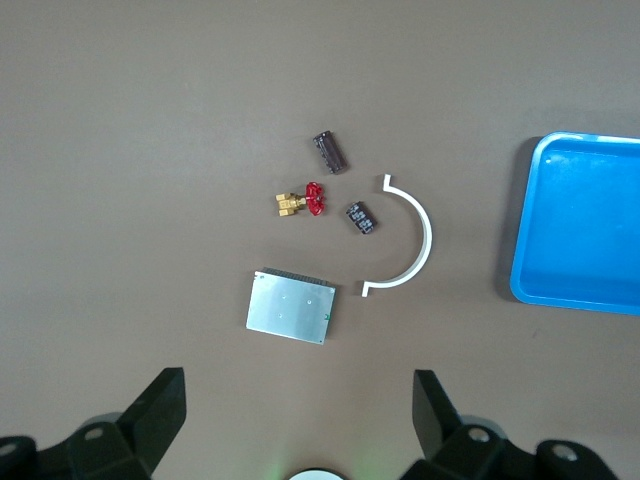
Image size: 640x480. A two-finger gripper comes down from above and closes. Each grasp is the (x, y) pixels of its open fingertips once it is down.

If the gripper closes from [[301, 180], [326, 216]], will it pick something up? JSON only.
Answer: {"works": true}

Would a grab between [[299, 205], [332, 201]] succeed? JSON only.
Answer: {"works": true}

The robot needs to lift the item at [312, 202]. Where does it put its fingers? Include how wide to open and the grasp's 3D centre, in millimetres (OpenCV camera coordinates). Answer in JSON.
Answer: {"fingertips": [[302, 199], [328, 197]], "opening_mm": 43, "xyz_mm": [-12, -73, 617]}

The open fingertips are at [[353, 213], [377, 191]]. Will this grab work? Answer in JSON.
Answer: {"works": false, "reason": "finger_hits_object"}

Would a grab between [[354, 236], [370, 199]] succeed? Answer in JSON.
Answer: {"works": true}

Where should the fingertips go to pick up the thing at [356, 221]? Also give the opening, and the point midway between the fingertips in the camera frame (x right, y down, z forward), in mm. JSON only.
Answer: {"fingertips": [[349, 226], [372, 208]], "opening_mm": 47, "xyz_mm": [60, -43, 623]}

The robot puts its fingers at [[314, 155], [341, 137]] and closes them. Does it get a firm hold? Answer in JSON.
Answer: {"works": true}

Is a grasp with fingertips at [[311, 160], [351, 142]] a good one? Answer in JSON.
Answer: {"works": true}

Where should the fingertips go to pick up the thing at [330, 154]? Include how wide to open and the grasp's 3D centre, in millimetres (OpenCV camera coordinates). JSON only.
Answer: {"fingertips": [[317, 159], [344, 145]], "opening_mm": 48, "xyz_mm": [13, -144, 610]}

